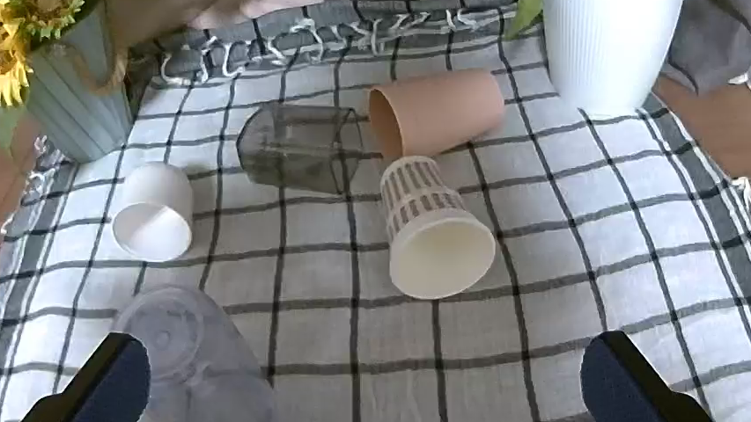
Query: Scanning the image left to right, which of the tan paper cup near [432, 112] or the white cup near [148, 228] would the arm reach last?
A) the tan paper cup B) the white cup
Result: A
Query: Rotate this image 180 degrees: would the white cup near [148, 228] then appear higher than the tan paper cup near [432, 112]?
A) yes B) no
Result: A
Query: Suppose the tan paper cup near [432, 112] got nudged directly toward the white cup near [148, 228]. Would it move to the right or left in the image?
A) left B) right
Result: A
